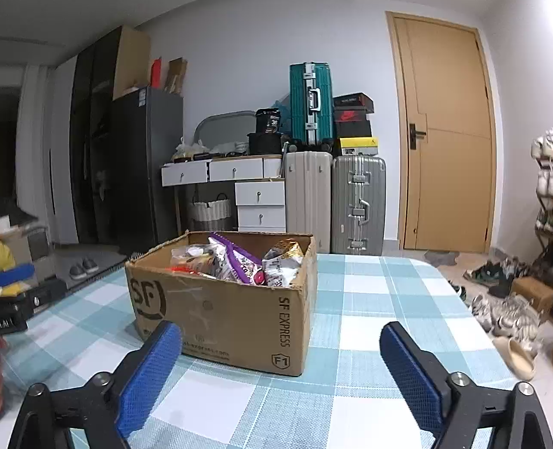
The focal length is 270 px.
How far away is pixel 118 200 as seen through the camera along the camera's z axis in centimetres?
224.9

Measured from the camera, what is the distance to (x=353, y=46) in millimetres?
1976

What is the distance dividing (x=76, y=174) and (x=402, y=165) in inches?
136.51

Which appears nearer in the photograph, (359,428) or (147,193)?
(359,428)

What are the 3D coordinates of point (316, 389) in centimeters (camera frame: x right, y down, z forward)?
(3.9, 15.7, 21.4)

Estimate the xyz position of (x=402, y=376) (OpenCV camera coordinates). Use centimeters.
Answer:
(4.6, 5.5, 7.7)

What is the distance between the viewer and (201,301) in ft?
0.764

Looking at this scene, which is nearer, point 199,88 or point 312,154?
point 312,154

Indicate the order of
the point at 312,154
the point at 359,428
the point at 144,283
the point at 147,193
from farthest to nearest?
the point at 147,193 > the point at 312,154 > the point at 144,283 > the point at 359,428

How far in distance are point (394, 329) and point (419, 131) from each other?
99.00 inches

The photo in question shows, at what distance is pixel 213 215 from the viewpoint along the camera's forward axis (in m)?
2.130

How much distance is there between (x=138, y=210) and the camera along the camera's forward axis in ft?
7.183

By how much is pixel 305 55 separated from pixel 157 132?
1.511m

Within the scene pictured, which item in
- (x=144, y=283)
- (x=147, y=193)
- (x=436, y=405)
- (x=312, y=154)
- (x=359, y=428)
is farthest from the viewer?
(x=147, y=193)

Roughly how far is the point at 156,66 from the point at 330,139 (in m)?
1.926

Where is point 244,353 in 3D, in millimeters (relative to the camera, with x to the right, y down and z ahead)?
(-32, 126, 236)

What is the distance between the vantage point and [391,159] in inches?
86.36

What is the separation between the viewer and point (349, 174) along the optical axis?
1.772m

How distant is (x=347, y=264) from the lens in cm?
54.3

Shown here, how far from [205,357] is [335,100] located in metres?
2.011

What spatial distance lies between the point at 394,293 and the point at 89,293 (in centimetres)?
57.8

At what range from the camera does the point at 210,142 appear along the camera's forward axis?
2.388 metres

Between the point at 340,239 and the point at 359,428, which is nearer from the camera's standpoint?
the point at 359,428
